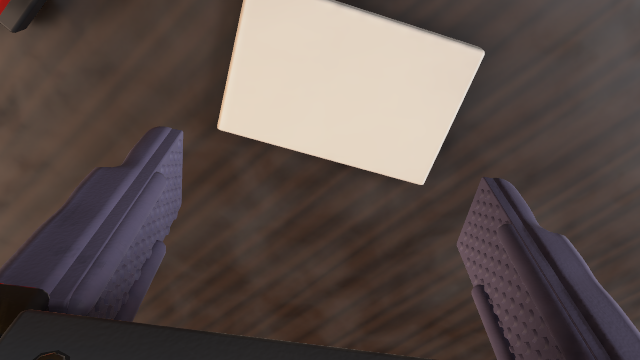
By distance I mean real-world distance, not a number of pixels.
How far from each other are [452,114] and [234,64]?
11.5cm

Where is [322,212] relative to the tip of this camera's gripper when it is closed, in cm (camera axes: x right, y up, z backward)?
(-0.1, -1.7, -13.3)

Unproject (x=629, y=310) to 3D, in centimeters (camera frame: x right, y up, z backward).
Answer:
(21.5, -9.0, -32.3)

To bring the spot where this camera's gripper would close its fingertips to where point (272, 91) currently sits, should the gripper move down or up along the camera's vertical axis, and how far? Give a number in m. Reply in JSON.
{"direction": "up", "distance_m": 0.049}

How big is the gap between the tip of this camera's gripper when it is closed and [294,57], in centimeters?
10.2

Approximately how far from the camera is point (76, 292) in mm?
81

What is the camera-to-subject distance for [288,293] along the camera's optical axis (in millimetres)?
319

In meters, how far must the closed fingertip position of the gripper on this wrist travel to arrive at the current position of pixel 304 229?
0.143

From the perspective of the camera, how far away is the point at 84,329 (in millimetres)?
62

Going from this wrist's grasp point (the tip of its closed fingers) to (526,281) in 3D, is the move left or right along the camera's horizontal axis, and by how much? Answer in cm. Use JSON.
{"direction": "right", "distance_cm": 4.6}

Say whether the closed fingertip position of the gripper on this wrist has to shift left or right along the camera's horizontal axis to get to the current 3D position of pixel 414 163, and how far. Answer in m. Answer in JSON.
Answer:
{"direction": "right", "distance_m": 0.050}

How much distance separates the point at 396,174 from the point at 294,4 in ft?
0.347

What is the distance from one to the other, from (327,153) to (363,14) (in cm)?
7.5

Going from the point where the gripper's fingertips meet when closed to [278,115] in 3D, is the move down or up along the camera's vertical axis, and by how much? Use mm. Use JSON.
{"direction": "up", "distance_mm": 37}

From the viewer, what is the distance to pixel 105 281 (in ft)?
0.286

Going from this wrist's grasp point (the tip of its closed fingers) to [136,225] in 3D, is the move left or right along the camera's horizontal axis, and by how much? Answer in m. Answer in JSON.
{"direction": "left", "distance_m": 0.043}

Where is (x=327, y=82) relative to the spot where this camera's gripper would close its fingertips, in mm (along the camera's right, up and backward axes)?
(1, 53, -83)

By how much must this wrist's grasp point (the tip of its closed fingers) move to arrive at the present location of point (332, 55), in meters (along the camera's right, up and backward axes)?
(0.003, 0.065, -0.077)

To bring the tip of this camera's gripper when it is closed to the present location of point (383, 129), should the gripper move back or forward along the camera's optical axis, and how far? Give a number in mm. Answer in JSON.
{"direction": "forward", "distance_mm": 95}

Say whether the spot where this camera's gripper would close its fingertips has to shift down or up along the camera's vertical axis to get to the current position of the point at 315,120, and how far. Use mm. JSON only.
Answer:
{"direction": "up", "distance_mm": 35}
